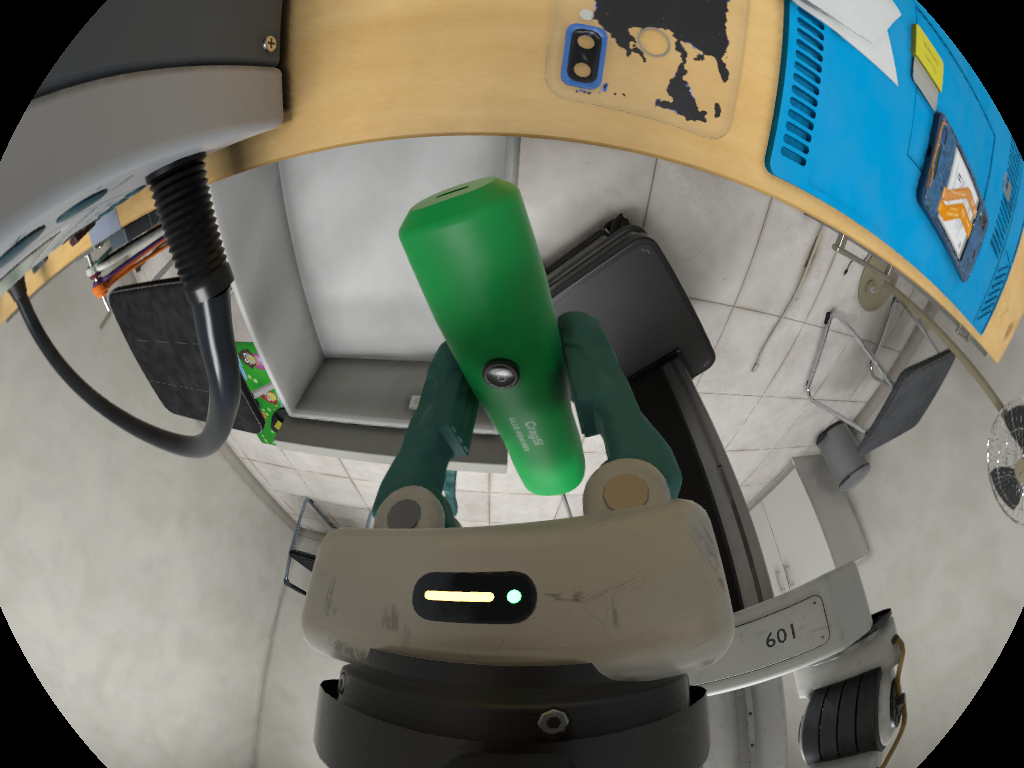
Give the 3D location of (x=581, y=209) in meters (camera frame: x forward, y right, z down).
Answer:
(0.779, 0.180, -0.452)

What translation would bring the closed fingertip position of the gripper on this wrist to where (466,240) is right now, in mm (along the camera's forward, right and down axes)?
(-55, -12, -18)

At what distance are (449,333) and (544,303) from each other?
0.085ft

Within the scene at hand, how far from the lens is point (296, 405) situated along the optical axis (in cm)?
30.4

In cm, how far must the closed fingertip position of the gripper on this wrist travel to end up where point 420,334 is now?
24.4

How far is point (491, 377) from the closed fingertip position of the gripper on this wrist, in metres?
0.03

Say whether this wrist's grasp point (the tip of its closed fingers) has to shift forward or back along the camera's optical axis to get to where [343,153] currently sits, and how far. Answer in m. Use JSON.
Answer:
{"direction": "forward", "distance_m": 0.090}

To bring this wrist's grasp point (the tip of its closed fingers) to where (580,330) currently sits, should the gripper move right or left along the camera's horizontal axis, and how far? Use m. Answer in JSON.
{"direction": "right", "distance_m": 0.019}

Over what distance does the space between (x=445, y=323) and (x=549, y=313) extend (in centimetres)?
2.8

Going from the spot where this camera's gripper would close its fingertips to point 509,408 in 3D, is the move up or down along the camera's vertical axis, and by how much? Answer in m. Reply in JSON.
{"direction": "down", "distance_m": 0.020}

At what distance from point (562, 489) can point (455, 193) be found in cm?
11.9

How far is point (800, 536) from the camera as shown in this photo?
1.34 m

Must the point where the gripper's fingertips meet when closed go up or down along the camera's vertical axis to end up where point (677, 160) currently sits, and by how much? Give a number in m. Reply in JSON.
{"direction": "up", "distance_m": 0.075}

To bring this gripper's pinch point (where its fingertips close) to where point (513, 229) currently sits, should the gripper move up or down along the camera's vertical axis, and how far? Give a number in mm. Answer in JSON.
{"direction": "up", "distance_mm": 22}

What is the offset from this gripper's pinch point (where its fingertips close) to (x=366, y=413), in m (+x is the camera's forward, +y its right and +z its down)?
(0.183, -0.144, 0.041)

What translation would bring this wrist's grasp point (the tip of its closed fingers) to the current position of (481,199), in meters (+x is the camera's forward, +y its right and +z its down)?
(-0.058, -0.009, -0.027)

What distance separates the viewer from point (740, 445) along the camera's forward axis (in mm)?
1460

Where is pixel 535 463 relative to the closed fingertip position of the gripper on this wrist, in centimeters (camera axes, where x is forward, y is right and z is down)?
(0.3, 0.6, 4.3)

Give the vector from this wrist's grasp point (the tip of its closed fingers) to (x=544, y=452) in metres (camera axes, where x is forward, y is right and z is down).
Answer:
(-0.001, 0.009, 0.037)

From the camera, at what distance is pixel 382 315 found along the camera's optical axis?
326mm
